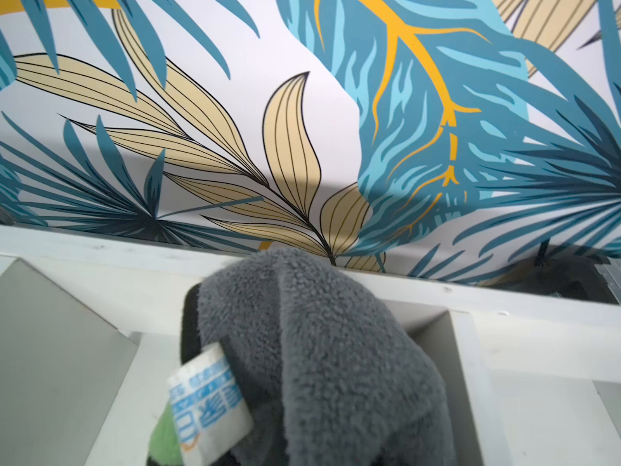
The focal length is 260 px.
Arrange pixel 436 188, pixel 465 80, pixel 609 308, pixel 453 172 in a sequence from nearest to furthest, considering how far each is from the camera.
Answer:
pixel 609 308, pixel 465 80, pixel 453 172, pixel 436 188

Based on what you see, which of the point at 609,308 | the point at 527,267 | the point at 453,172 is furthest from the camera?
the point at 527,267

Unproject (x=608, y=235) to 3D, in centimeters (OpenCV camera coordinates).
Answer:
(52.7, 0.5, 42.9)

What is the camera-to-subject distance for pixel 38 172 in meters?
0.453

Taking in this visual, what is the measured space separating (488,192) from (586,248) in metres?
0.263

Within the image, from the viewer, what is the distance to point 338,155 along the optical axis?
1.231 ft

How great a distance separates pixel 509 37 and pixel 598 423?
1.088 feet

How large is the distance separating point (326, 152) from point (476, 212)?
0.272m

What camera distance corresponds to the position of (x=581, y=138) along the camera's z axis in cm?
31.6

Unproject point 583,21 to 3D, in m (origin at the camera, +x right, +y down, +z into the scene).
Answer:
(0.267, -0.193, 0.237)

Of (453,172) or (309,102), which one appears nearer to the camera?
(309,102)

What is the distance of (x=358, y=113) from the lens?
327 millimetres

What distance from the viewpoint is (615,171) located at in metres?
0.341

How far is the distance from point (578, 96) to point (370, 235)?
1.061ft

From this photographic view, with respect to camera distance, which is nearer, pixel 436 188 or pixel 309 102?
pixel 309 102

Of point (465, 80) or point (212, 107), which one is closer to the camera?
point (465, 80)

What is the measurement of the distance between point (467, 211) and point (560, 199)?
13.5cm

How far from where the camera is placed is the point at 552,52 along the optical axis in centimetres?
25.7

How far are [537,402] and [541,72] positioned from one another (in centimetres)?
30.8

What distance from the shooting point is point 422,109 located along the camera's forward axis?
0.315 meters

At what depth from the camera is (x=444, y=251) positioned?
0.502 metres

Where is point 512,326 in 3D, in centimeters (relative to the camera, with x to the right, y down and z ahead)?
(10.1, 4.3, 12.4)

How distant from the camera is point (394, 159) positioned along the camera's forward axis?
0.369m
